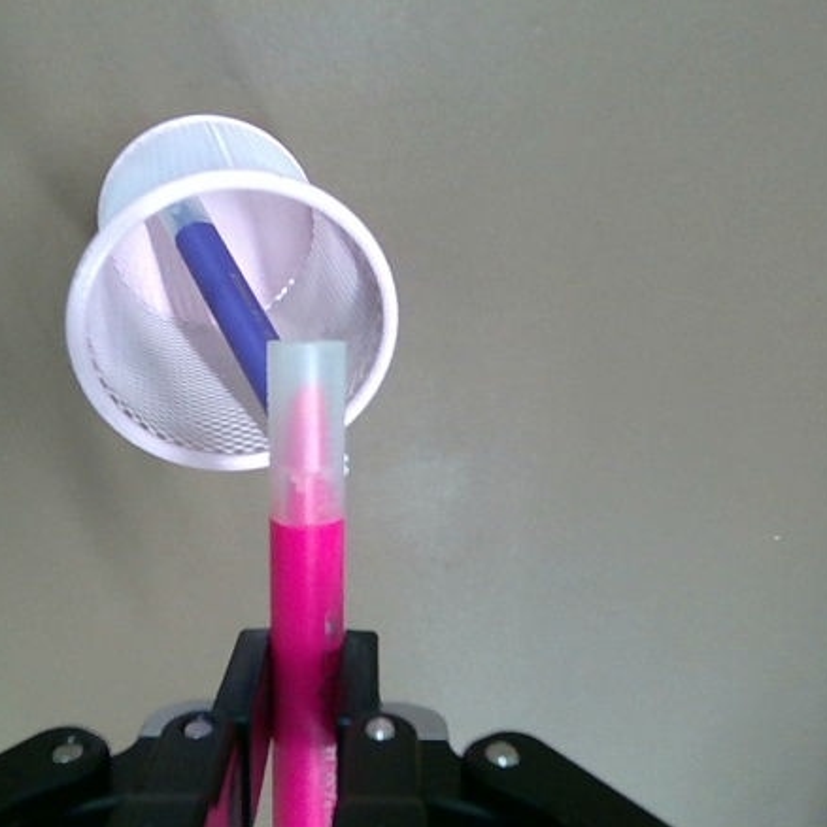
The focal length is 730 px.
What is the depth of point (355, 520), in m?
0.376
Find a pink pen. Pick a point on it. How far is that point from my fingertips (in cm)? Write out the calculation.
Where the fingertips would meet: pixel (311, 676), depth ≈ 16.4 cm
Pink pen: pixel (306, 374), depth ≈ 14.3 cm
Forward = object depth - fingertip depth = 14.3 - 16.4 = -2.1 cm
Right of the fingertips ≈ 0.0 cm
Down from the fingertips ≈ -6.7 cm
Distance = √(forward² + right² + down²) = √((-2.1)² + 0.0² + (-6.7)²) = 7.0 cm
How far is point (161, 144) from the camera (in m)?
0.237
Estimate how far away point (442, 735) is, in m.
0.130
